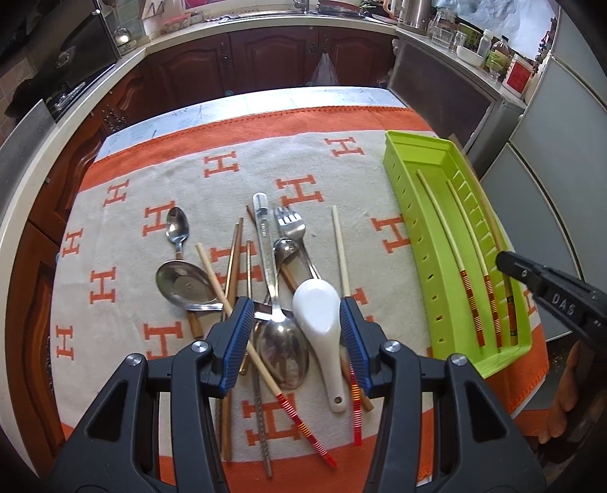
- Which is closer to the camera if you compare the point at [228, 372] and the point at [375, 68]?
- The point at [228, 372]
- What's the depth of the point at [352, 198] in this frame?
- 262 millimetres
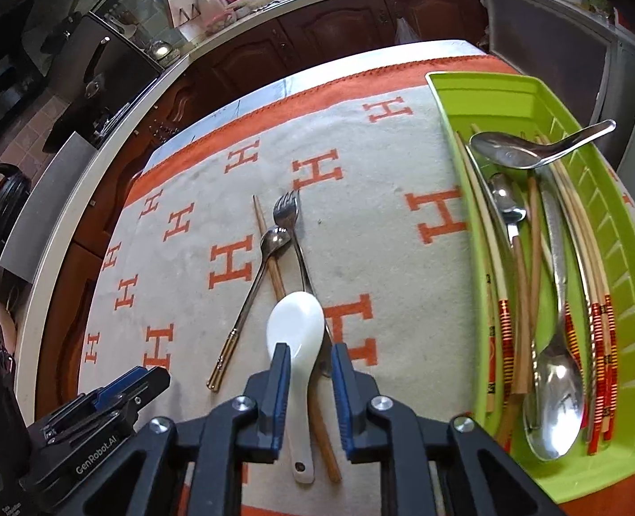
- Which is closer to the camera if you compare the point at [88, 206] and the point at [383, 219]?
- The point at [383, 219]
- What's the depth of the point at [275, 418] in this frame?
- 71 millimetres
